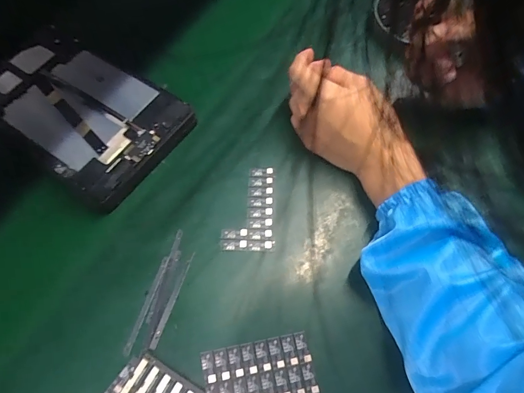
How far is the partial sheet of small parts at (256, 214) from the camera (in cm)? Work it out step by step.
Edge pixels: (253, 168), (252, 251)
Physical size ≈ 8.6 cm
Size in pixels = √((253 − 252)² + (251 − 168)²) = 83 px
Focal length ≈ 360 px
Depth = focal length × physical size / size in pixels = 360 × 8.6 / 83 = 37.3 cm
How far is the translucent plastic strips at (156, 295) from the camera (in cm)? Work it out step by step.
Edge pixels: (182, 231), (128, 357)
Physical size ≈ 13.0 cm
Size in pixels = √((182 − 128)² + (357 − 231)²) = 137 px
Depth = focal length × physical size / size in pixels = 360 × 13.0 / 137 = 34.2 cm
